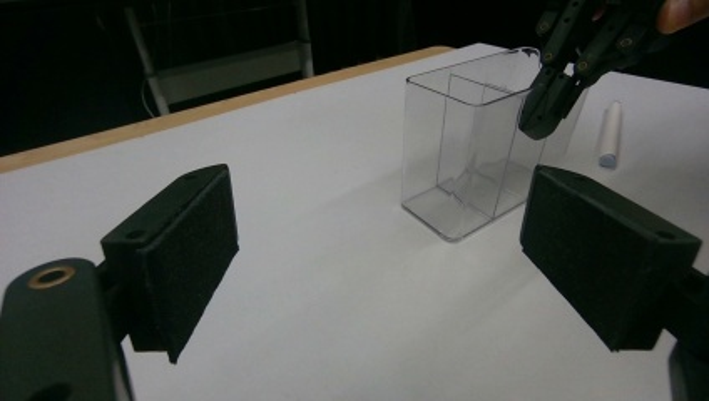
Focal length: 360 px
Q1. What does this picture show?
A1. A robot gripper's open jaws are over a white table, with a clear plastic container, another dark gripper and a white stick-like object beyond them.

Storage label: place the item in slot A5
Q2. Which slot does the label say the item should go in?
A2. The item should go in slot A5.

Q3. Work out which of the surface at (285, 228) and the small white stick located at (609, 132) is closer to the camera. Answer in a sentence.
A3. It's the surface at (285, 228).

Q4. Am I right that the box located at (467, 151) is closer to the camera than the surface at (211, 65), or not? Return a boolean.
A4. True

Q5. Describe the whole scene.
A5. Two dark gripper pads stand apart in the foreground above a white surface with a wooden edge. Beyond them, a second dark gripper is at a clear, divided plastic container, and a white marker-like stick lies to the right. The background is dark, with a pale frame visible at the upper left.

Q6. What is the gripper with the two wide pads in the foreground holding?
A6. Nothing; its jaws are open.

